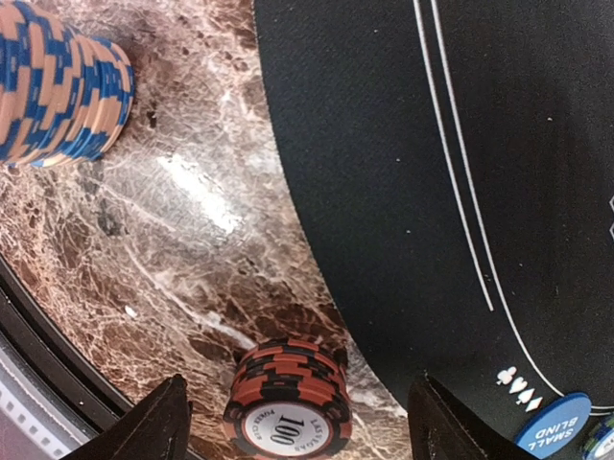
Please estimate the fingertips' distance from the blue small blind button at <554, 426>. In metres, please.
Roughly 0.134 m.
